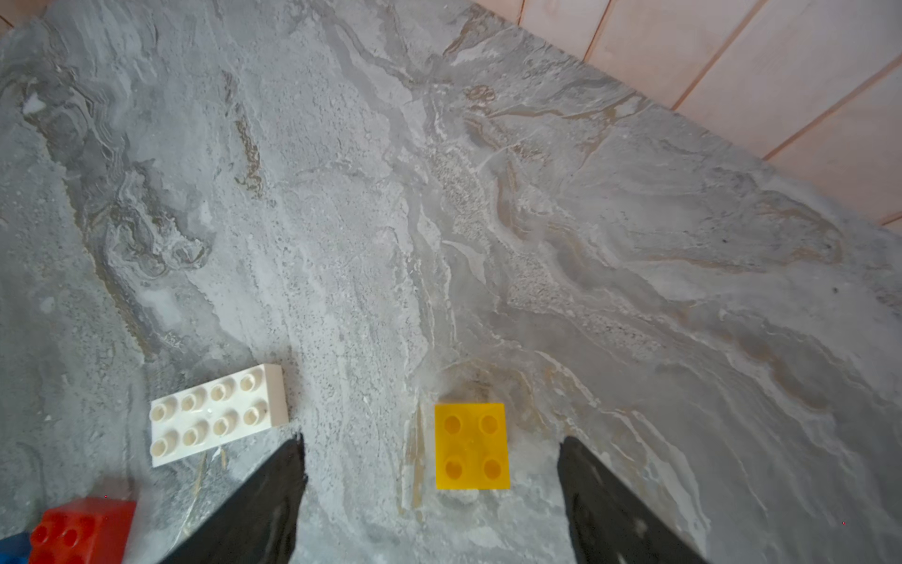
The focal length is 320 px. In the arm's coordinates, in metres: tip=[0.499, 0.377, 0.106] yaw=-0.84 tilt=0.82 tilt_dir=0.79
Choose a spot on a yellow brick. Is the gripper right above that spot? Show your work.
Yellow brick: pixel (472, 445)
Spot straight below the gripper: (441, 441)
Offset right in the image ≈ 0.014 m
Offset up in the image ≈ -0.001 m
Image right, in the arm's axes = (cos(yaw), sin(yaw)) = (cos(-0.84), sin(-0.84)) = (0.667, -0.745)
Image up, in the arm's axes = (-sin(yaw), cos(yaw)) = (0.745, 0.667)
Move = offset right × image right + offset up × image up = 0.014 × (0.667, -0.745) + (-0.001) × (0.745, 0.667) = (0.009, -0.011) m
New position = tip + move = (0.499, 0.377) + (0.009, -0.011) = (0.508, 0.366) m
Distance to move = √(0.009² + (-0.011)²) = 0.014 m
Lined up (within 0.02 m)? 0.014 < 0.02, so yes
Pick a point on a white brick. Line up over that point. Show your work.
White brick: pixel (216, 416)
Spot straight below the gripper: (441, 441)
Offset right in the image ≈ -0.121 m
Offset up in the image ≈ 0.008 m
Image right, in the arm's axes = (cos(yaw), sin(yaw)) = (cos(-0.84), sin(-0.84)) = (0.667, -0.745)
Image up, in the arm's axes = (-sin(yaw), cos(yaw)) = (0.745, 0.667)
Move = offset right × image right + offset up × image up = -0.121 × (0.667, -0.745) + 0.008 × (0.745, 0.667) = (-0.075, 0.095) m
New position = tip + move = (0.499, 0.377) + (-0.075, 0.095) = (0.424, 0.472) m
Distance to move = √((-0.075)² + 0.095²) = 0.121 m
Lined up before moving (within 0.02 m)? 0.121 ≥ 0.02, so no
